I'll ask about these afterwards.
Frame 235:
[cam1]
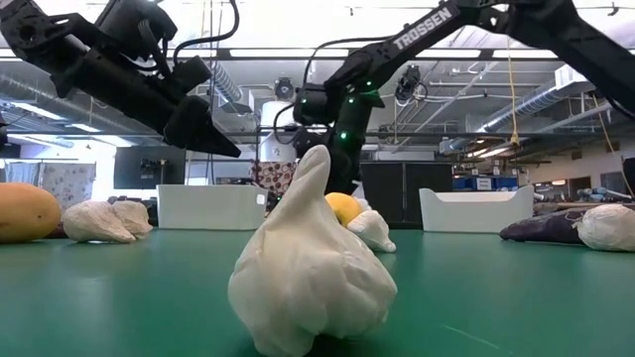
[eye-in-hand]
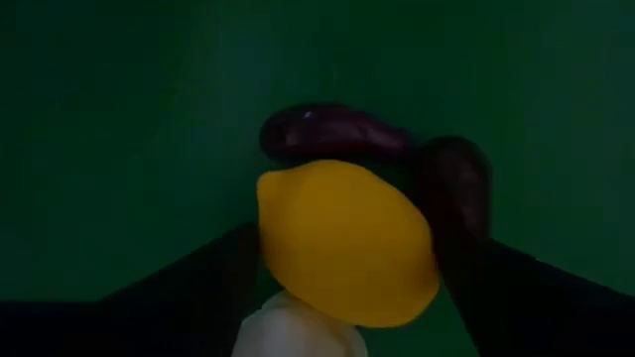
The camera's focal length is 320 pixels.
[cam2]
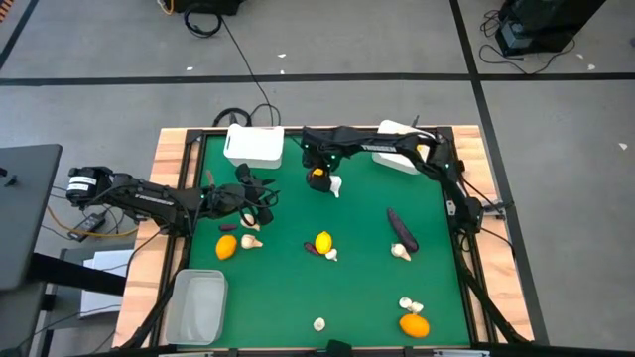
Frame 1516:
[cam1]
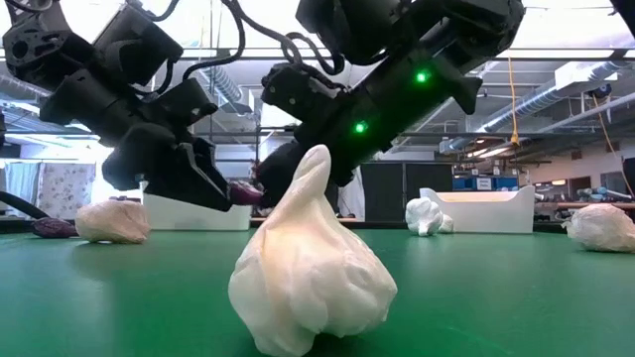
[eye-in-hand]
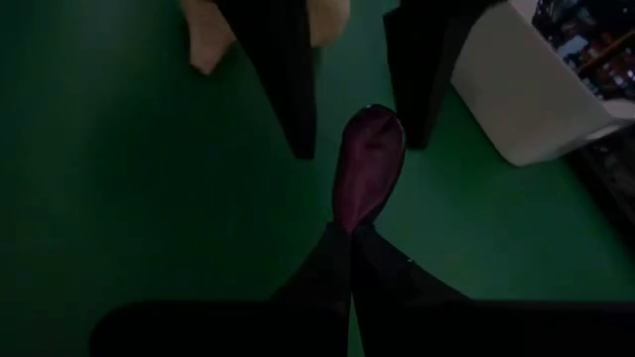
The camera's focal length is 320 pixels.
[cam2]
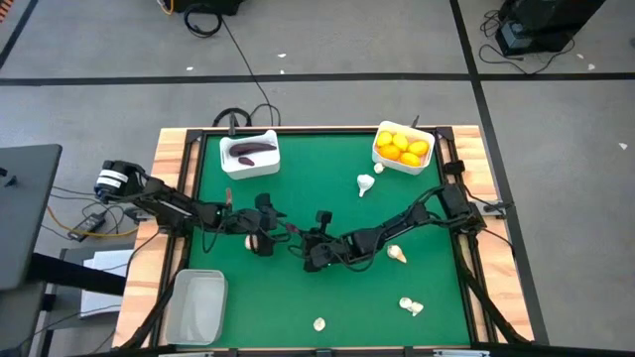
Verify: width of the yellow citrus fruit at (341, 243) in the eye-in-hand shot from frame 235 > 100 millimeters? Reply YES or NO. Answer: NO
